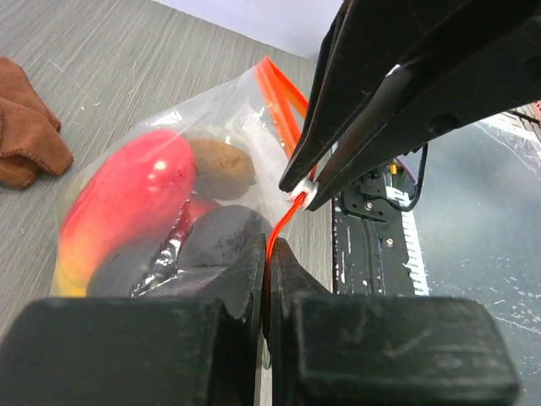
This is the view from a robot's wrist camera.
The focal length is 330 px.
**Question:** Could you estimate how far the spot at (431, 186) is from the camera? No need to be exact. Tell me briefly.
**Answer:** Approximately 54cm.

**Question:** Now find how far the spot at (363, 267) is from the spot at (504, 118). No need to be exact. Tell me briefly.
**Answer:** 64cm

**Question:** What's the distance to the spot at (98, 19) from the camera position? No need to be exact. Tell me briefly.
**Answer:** Looks like 50cm.

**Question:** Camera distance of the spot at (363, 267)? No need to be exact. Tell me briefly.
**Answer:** 40cm.

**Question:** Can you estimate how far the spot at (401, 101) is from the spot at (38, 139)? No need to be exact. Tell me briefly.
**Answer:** Close to 33cm.

